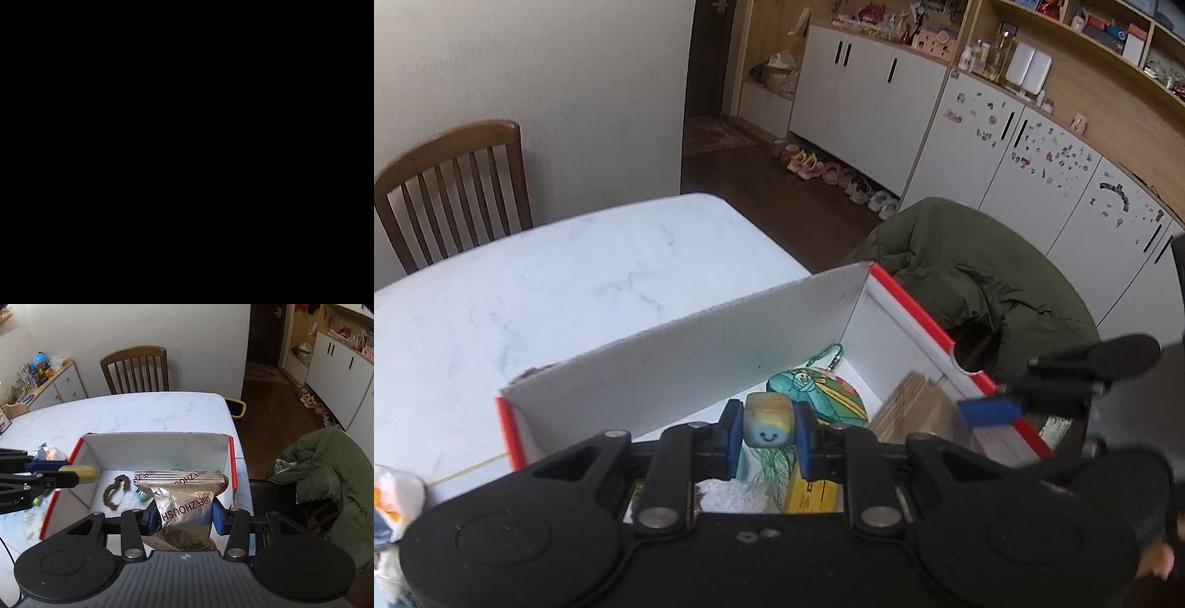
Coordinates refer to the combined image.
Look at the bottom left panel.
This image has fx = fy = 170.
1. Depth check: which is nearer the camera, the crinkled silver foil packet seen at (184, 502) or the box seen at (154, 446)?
the crinkled silver foil packet
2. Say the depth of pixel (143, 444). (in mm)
302 millimetres
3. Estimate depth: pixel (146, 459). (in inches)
13.1 inches
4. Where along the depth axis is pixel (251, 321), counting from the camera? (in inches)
71.9 inches
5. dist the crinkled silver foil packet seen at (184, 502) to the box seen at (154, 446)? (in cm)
19.6 centimetres
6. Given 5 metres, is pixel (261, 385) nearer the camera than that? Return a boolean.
true
